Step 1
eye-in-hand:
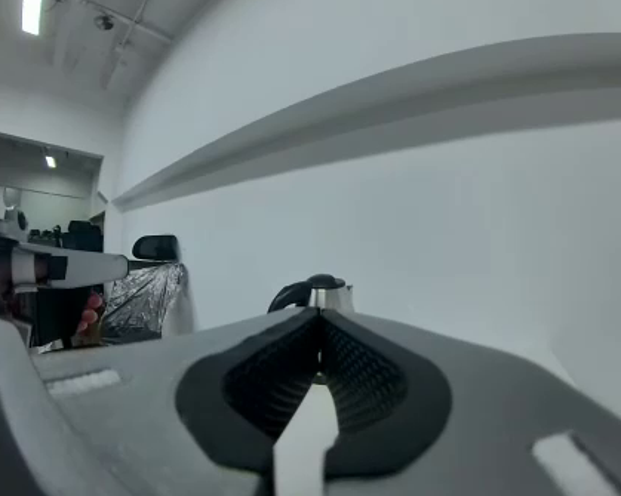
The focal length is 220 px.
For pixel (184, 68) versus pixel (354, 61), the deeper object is pixel (184, 68).
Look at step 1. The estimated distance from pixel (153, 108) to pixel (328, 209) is 176.0 cm.
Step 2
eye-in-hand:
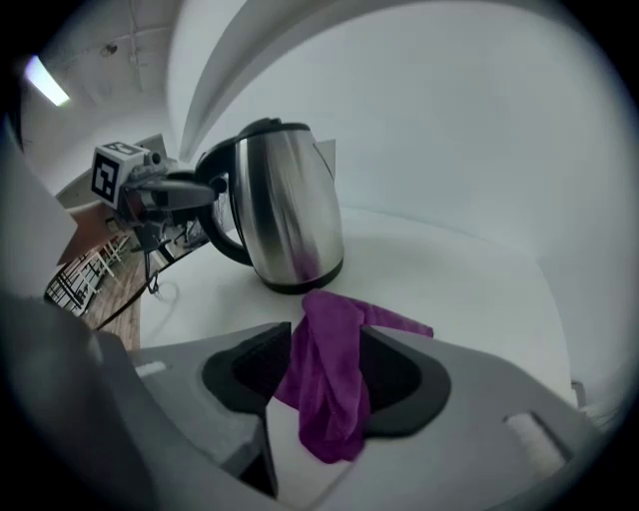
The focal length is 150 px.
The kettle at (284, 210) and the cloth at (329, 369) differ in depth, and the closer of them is the cloth.
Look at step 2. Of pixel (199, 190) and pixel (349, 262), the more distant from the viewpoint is pixel (349, 262).
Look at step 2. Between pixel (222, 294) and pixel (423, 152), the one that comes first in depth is pixel (222, 294).
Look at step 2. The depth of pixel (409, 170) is 35.2 cm.
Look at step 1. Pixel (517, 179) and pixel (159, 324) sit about 148.0 cm from each other.
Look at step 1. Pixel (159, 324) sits 102.7 cm from the camera.
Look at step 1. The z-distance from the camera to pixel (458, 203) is 44.1 cm.
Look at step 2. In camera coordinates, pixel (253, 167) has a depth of 15.7 cm.
